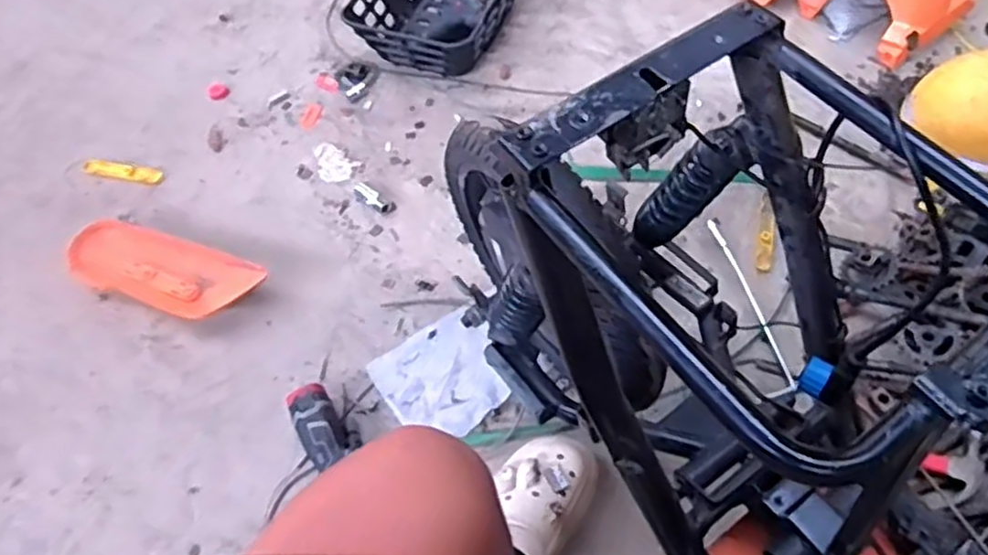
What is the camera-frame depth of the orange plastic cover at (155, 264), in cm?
111.6
